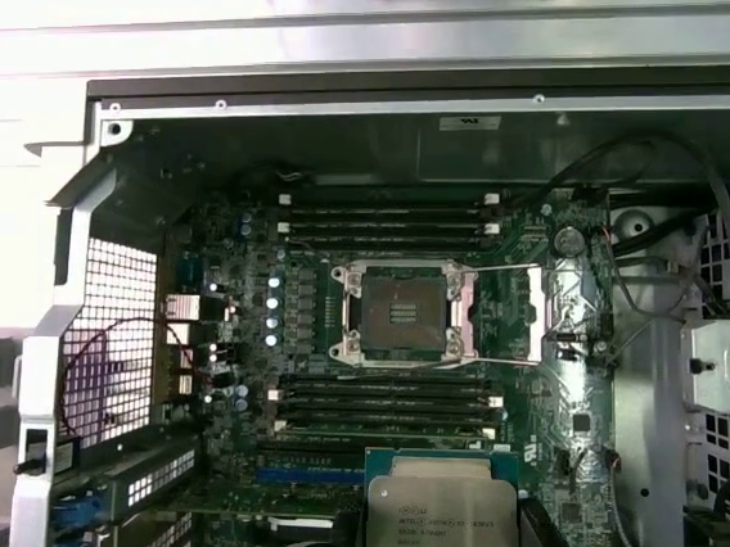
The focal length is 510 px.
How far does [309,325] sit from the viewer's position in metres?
0.351

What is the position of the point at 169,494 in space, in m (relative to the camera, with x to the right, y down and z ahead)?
(-0.119, 0.134, 0.304)

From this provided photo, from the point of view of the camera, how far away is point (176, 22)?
1.326ft

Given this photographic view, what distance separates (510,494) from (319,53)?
35.2 cm

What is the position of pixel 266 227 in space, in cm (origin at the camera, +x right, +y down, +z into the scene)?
(-7.0, -3.2, 36.4)

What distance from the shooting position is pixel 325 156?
0.291m

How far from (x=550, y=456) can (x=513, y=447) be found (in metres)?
0.025

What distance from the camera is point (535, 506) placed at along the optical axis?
0.140 meters

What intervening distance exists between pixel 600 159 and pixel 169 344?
0.292 metres

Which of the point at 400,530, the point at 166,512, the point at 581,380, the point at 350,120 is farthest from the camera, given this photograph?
the point at 581,380

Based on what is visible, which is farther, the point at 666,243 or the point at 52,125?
the point at 666,243

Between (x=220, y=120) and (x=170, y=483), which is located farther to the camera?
(x=170, y=483)

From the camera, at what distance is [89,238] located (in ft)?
0.786

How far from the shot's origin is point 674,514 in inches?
13.30

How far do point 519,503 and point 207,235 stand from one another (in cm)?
29.2

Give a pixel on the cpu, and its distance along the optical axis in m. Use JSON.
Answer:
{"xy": [440, 520], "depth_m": 0.142}

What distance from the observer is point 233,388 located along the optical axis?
357 mm

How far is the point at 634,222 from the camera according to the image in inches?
14.10
